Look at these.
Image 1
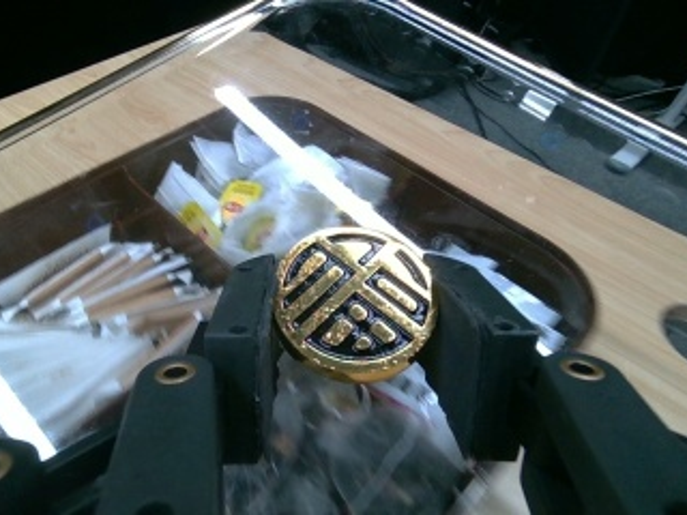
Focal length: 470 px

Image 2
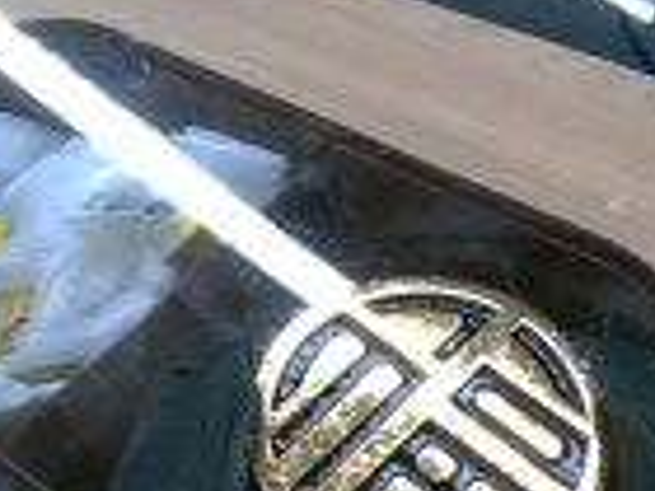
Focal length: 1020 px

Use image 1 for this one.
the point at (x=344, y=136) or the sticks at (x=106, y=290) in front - The sticks at (x=106, y=290).
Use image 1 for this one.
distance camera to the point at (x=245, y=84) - 0.446 m.
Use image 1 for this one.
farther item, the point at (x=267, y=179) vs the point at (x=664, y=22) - The point at (x=664, y=22).
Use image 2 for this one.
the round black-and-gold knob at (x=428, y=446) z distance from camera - 0.088 m.
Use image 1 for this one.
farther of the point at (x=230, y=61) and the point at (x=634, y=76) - The point at (x=634, y=76).
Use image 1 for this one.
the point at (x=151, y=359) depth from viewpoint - 0.197 m.
